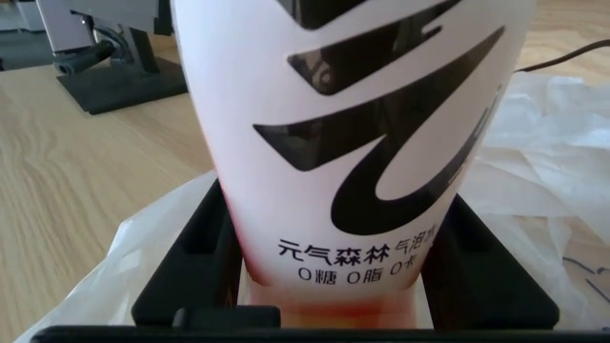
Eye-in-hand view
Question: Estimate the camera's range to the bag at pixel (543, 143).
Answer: about 17.9 cm

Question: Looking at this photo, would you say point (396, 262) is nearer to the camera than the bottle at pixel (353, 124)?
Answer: no

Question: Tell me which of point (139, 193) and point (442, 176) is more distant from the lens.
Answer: point (139, 193)

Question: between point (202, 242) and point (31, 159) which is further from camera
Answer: point (31, 159)

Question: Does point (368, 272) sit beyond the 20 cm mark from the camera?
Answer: no

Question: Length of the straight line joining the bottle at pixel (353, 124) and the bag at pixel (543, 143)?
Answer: about 18.2 cm

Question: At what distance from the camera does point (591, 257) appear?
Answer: about 16.2 cm

